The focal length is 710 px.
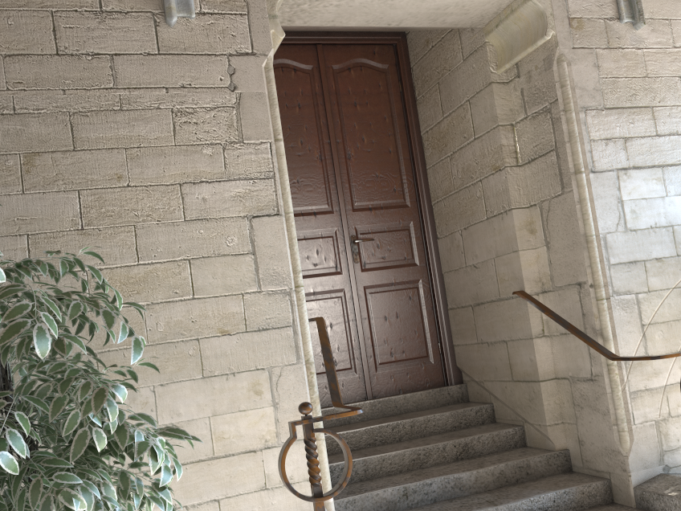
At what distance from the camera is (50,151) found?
2359 mm

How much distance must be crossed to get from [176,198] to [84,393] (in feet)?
3.60

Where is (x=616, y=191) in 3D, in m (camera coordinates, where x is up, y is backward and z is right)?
(0.27, -3.11, 1.19)

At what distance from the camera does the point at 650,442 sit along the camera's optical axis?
9.75ft

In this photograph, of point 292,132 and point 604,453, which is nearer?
point 604,453

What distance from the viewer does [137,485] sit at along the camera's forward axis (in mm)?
1658

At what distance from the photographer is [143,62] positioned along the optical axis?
2.51 m

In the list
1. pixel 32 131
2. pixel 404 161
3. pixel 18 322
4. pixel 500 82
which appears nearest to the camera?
pixel 18 322

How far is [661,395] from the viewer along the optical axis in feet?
9.93

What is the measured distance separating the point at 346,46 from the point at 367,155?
25.2 inches

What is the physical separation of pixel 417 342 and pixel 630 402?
1.29 meters

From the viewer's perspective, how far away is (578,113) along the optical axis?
3.11 m

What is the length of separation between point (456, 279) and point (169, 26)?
208cm

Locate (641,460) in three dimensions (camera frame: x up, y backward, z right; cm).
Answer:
(-85, -295, 125)

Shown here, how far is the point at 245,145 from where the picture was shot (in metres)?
2.59

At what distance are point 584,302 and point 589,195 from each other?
1.50 feet

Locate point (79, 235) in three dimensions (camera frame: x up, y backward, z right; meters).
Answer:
(0.07, -2.35, -0.87)

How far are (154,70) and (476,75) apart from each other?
5.60 feet

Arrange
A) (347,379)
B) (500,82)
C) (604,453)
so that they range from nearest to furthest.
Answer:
(604,453) → (500,82) → (347,379)

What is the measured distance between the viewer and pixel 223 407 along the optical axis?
242cm

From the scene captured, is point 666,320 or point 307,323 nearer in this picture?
point 307,323

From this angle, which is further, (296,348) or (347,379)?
(347,379)

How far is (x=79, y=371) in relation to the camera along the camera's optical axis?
5.23 feet
